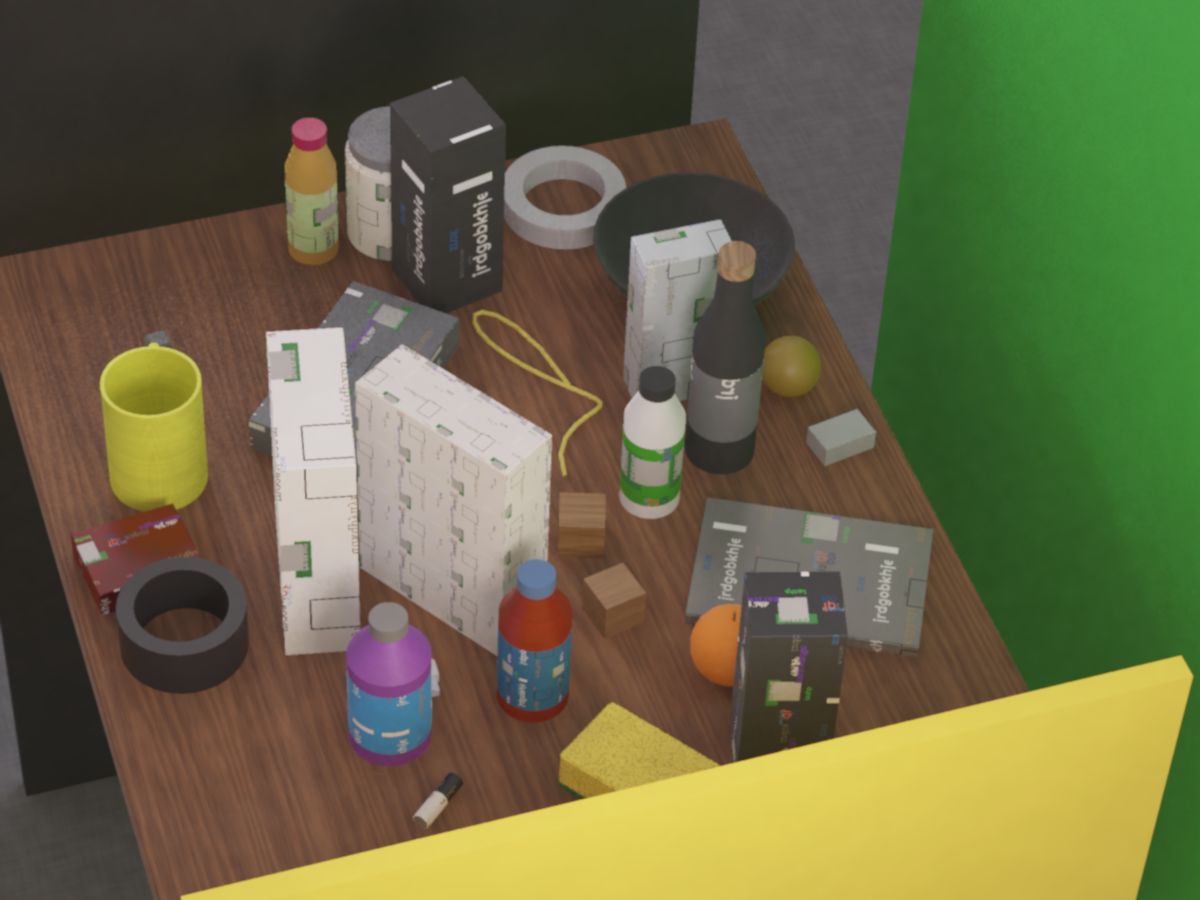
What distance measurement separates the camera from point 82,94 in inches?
121.19

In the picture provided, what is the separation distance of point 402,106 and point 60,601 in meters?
0.90

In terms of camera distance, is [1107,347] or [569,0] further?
[569,0]

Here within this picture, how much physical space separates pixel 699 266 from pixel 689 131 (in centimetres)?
38.8

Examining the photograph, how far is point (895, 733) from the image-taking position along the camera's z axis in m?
2.38

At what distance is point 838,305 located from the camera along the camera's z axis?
4.36 meters

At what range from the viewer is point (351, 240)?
3048mm

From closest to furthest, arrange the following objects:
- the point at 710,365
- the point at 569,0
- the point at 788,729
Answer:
the point at 788,729
the point at 710,365
the point at 569,0

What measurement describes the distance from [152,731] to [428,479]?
0.976ft

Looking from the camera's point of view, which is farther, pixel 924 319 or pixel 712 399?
pixel 924 319

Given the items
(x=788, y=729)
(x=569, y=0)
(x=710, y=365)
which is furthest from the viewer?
(x=569, y=0)

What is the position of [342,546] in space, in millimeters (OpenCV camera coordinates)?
(-201, 75, 2636)

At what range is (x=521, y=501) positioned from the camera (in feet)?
8.58

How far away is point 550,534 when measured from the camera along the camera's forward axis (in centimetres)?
282.4

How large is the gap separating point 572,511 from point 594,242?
310 millimetres

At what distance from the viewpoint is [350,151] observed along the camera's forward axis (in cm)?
297.9

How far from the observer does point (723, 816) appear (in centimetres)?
236.5

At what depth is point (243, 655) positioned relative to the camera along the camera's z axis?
106.82 inches

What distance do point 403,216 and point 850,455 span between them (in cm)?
44.6

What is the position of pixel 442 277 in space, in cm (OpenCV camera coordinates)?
(-13.9, -15.2, 296.4)

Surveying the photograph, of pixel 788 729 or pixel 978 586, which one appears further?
pixel 978 586

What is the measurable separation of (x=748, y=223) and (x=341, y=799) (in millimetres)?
725

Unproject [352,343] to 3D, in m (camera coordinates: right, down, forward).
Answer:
(-0.214, -0.092, 2.920)
